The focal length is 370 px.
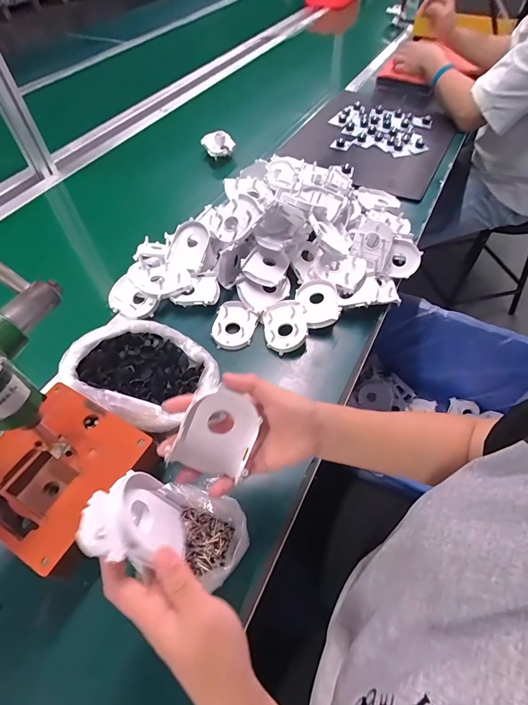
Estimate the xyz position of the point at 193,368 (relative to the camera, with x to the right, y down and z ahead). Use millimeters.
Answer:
(-100, 23, 519)

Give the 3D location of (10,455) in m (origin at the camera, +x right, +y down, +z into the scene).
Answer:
(-0.272, 0.110, 0.394)

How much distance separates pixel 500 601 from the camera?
23.1 centimetres

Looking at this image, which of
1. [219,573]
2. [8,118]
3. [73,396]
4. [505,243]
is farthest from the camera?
[505,243]

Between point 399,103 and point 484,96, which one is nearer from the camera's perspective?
point 484,96

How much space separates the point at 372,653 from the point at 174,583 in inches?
7.45

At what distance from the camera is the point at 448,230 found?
3.570 ft

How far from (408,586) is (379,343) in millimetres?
693

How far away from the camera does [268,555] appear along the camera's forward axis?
0.404 metres

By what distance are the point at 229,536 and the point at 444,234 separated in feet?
3.481

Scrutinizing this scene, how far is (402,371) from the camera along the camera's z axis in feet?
3.108

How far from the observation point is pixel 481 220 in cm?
104.2

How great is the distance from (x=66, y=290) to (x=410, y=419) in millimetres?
1047

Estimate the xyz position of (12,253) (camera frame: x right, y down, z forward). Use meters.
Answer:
(-0.667, -0.263, 0.971)

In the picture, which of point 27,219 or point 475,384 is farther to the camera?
point 27,219

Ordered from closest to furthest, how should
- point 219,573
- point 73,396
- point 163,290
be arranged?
point 219,573 < point 73,396 < point 163,290

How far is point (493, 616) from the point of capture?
0.233 metres

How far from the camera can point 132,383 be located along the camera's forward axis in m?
0.493

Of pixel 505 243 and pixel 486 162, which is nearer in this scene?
pixel 486 162

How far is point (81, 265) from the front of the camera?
3.467 ft

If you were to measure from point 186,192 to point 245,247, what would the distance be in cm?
41.1

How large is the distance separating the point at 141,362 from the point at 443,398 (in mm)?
743

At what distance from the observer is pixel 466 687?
0.215 m
